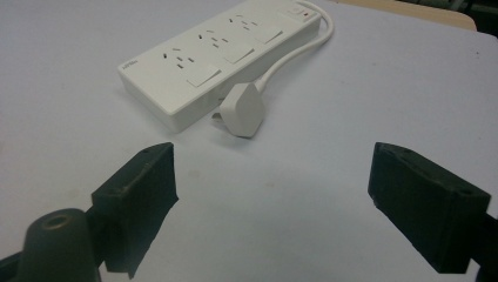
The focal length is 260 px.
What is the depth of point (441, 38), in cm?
30.3
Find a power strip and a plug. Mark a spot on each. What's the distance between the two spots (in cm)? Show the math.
Power strip: at (180, 78), depth ≈ 22.4 cm
Plug: at (241, 114), depth ≈ 19.6 cm
Gap in the image plane ≈ 6.5 cm
Depth gap = 22.4 - 19.6 = 2.8 cm
Straight-line distance = √(gap in the image plane² + depth gap²) = √(6.5² + 2.8²) = 7.1 cm
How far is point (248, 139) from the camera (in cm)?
21.6
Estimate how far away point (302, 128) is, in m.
0.223
